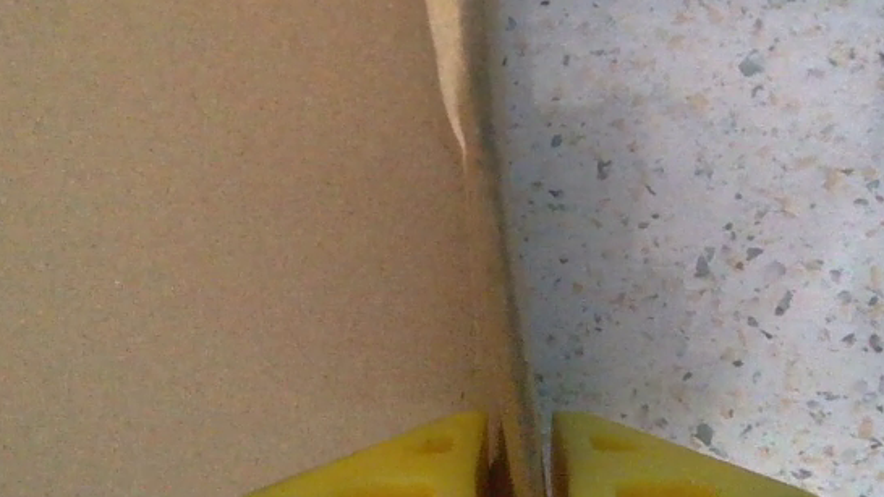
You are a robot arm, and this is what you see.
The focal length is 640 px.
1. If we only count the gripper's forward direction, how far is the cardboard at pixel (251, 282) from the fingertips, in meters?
0.032 m forward.
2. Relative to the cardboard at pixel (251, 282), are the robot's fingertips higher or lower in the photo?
In the photo, the robot's fingertips appear lower than the cardboard at pixel (251, 282).
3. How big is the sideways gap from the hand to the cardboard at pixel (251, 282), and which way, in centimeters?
5.0 cm left, more or less.
